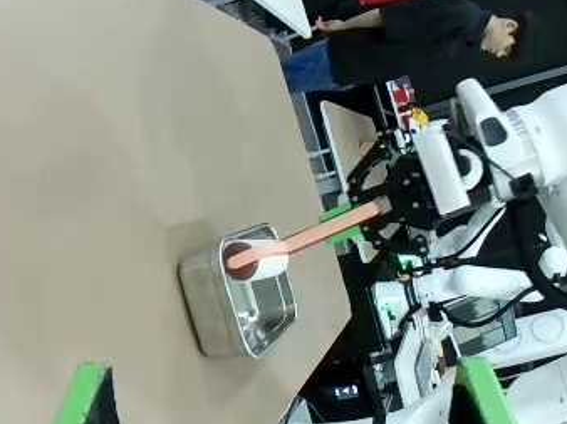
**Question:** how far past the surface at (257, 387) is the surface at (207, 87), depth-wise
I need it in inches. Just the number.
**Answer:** 4.2

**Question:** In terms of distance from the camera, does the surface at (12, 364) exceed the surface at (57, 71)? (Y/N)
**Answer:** N

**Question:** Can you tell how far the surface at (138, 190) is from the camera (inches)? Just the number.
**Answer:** 22.7

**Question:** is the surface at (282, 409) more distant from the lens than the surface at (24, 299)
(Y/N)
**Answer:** Y

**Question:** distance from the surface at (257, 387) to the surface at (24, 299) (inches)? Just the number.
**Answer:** 14.8

